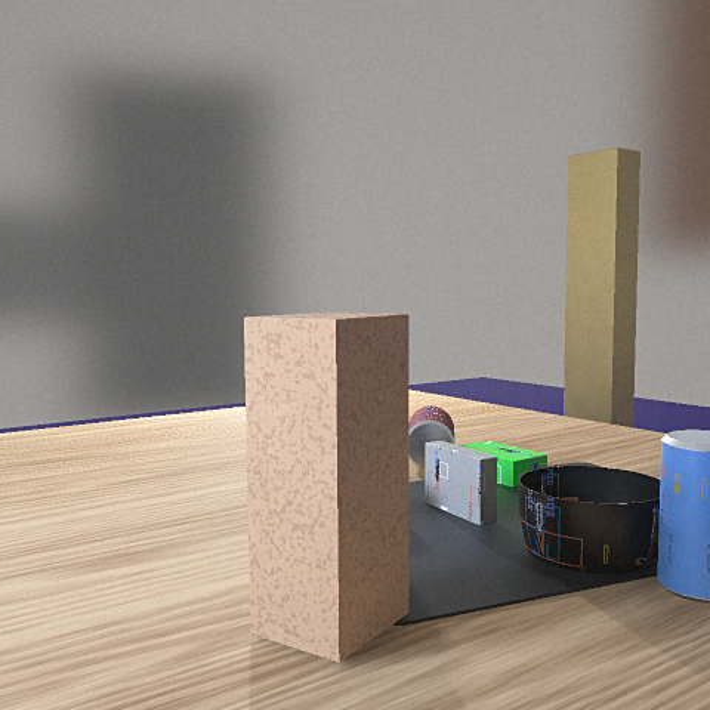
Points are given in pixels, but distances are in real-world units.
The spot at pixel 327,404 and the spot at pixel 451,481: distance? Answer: 0.35 metres
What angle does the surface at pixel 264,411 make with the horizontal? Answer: 90°
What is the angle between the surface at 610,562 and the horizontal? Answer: 76°
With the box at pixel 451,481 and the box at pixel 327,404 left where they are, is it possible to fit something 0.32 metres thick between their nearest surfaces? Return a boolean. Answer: false
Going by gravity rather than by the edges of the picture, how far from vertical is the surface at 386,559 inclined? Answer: 0°
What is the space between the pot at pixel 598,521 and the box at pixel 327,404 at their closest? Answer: 0.15 metres
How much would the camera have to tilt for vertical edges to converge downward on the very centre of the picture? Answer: 85°
